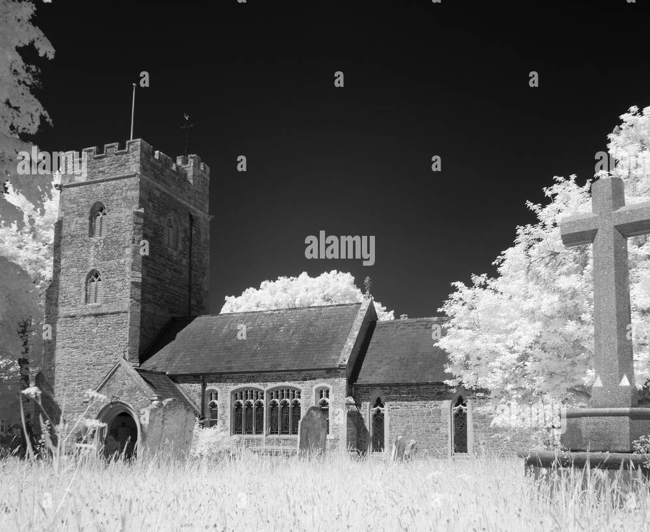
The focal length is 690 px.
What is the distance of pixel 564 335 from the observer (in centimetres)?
1452

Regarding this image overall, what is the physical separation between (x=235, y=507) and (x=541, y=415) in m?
11.1

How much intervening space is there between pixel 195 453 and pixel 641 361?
11.8 metres

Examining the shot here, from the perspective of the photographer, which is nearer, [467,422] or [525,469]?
[525,469]

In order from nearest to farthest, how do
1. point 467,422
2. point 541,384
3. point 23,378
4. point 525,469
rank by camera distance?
point 525,469
point 541,384
point 467,422
point 23,378

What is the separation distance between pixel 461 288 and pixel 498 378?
3.25 m

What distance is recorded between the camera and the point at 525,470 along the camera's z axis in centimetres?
721

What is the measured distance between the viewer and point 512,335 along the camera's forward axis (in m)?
15.6

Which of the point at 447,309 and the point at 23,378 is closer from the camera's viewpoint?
the point at 447,309

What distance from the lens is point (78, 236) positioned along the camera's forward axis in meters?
31.8

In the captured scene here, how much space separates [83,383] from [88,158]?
407 inches

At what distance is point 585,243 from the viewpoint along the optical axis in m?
8.76

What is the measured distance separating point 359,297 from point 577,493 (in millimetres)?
46411

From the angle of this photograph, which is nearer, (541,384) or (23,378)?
(541,384)

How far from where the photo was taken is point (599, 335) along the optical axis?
7.83m

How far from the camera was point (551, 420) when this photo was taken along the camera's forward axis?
15.2m

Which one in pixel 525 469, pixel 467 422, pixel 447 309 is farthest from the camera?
pixel 467 422

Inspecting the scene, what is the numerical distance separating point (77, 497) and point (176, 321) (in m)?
27.4

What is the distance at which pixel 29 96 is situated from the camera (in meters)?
11.1

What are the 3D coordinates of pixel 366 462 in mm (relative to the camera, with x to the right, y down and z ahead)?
(665, 3131, 10892)

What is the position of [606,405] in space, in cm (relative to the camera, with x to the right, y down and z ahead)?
(308, 153, 745)

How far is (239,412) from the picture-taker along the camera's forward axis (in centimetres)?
2788

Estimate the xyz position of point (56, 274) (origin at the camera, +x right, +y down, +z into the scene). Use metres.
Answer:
(-12.36, 0.40, 32.10)
